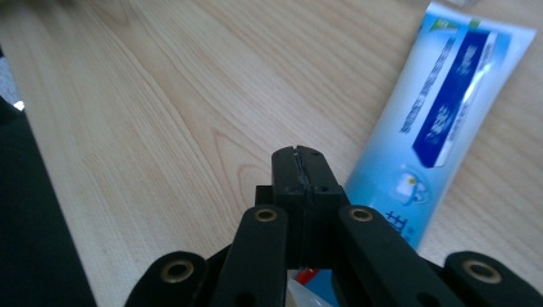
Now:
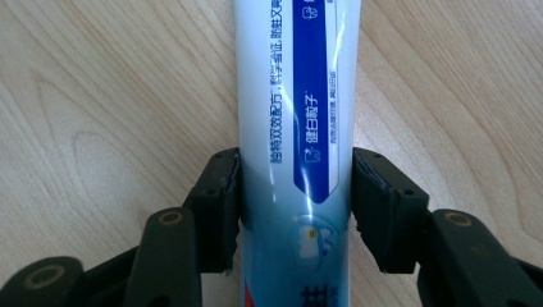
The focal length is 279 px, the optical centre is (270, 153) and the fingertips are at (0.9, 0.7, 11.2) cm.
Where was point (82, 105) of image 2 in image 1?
[246, 147]
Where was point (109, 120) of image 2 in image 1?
[264, 156]
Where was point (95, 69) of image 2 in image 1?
[255, 125]
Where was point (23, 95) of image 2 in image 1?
[205, 144]
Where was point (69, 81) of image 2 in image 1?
[237, 133]
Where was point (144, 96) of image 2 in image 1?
[290, 138]
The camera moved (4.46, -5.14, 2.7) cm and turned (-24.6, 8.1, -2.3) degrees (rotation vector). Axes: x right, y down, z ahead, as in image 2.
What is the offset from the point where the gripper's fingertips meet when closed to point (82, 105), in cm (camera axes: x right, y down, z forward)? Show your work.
Same point in image 1: (246, 147)
Lens distortion: small
Without the rotation = (246, 147) rotated by (24.6, -8.1, 2.3) degrees = (203, 14)
Shift in x = 203 - 82 = 121 px
Pixels from centre = 203 - 270 = -67 px
Depth = (focal length * move right - pixels from centre * move ahead) / shift = (279 * 4.46 - (-67) * 2.7) / 121 = (1244.34 - (-180.9)) / 121 = 1425.24 / 121 = 11.8 cm
Right of the camera = (x - centre x) * depth / focal length = (82 - 270) * 11.8 / 279 = -8.0 cm
Down from the camera = (y - centre y) * depth / focal length = (105 - 153) * 11.8 / 279 = -2.0 cm
From the fingertips = (right, down, depth) - fingertips = (-8.0, -2.0, 11.8) - (0.9, 0.7, 11.2) = (-8.9, -2.7, 0.6) cm
Between the fingers? no
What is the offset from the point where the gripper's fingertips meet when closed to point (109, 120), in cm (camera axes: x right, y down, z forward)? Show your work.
Same point in image 1: (264, 156)
Lens distortion: small
Without the rotation = (264, 156) rotated by (24.6, -8.1, 2.3) degrees = (224, 27)
Shift in x = 224 - 109 = 115 px
Pixels from centre = 224 - 270 = -46 px
Depth = (focal length * move right - pixels from centre * move ahead) / shift = (279 * 4.46 - (-46) * 2.7) / 115 = (1244.34 - (-124.2)) / 115 = 1368.54 / 115 = 11.9 cm
Right of the camera = (x - centre x) * depth / focal length = (109 - 270) * 11.9 / 279 = -6.9 cm
Down from the camera = (y - centre y) * depth / focal length = (120 - 153) * 11.9 / 279 = -1.4 cm
From the fingertips = (right, down, depth) - fingertips = (-6.9, -1.4, 11.9) - (0.9, 0.7, 11.2) = (-7.8, -2.1, 0.7) cm
Between the fingers? no
